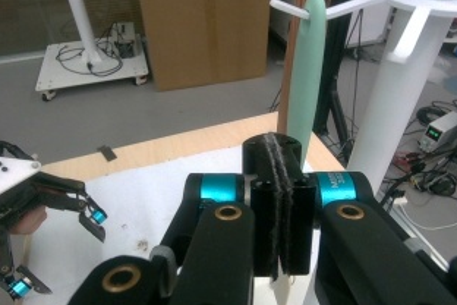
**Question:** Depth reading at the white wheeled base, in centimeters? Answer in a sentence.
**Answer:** That's 196.9 cm.

